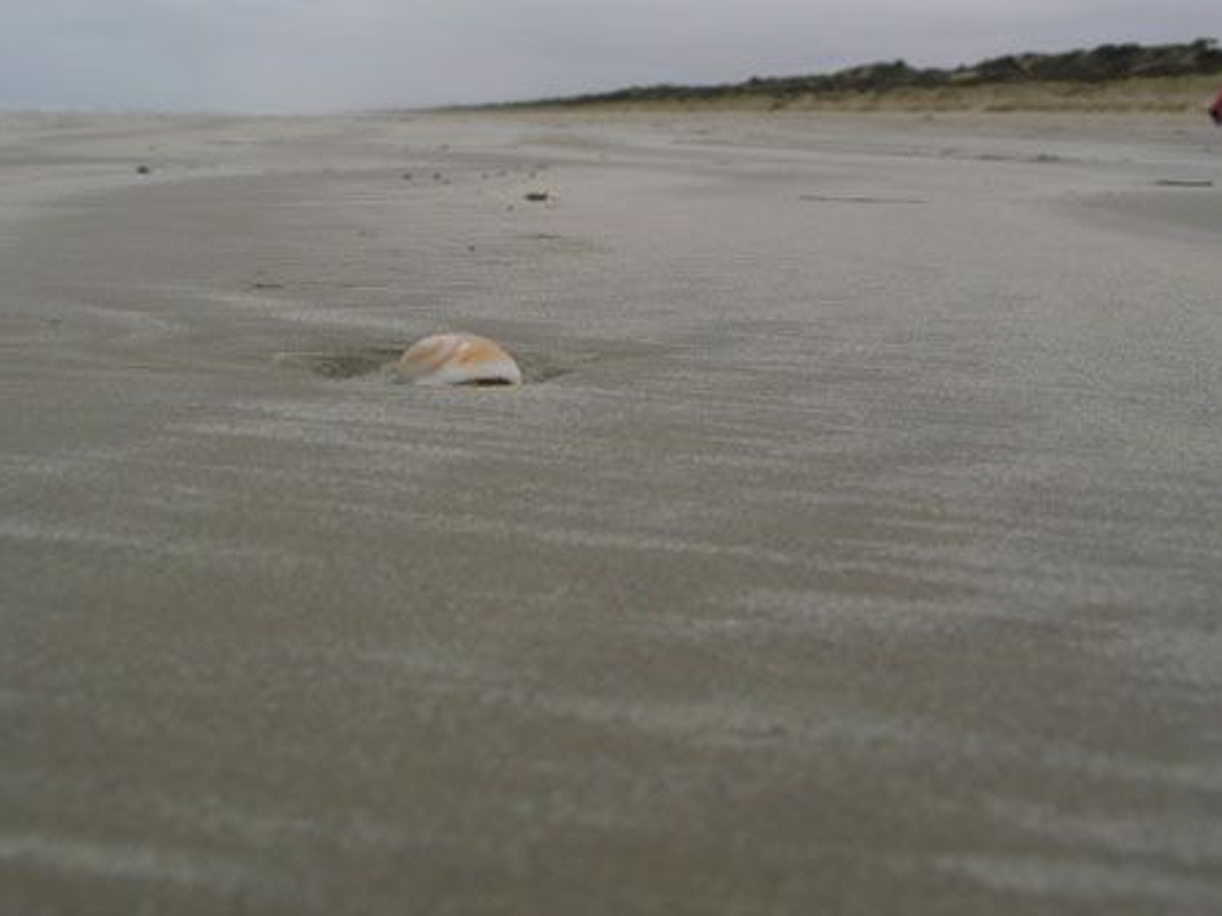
Q: Estimate depth: the small dark debris on sand at (x=860, y=199). Use feet. Round it. Just the number.
A: 13
